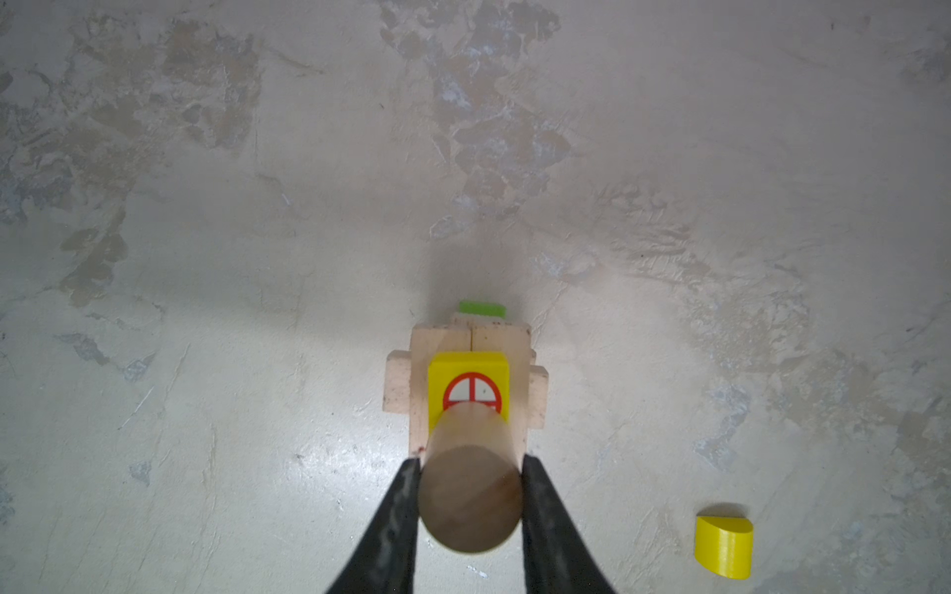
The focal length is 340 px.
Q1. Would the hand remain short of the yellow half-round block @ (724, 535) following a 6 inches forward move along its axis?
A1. nope

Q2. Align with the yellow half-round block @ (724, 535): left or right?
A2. right

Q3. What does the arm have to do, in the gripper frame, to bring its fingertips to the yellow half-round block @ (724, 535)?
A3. right 6.9 inches, down 6.0 inches, forward 2.8 inches

